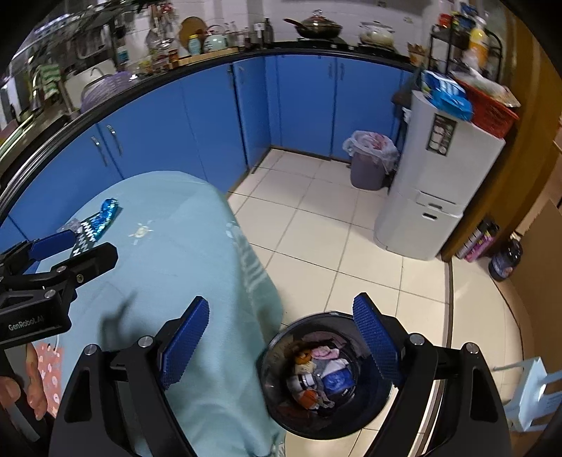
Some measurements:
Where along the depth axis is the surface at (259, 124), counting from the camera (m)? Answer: 1.285 metres.
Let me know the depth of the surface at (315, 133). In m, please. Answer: 1.333 metres.
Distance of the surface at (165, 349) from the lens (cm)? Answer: 6.7 centimetres.
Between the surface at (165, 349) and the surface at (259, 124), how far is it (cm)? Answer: 146.0 centimetres.
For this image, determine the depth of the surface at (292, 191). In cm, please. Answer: 125.7 centimetres.
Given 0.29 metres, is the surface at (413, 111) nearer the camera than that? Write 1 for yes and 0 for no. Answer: 0
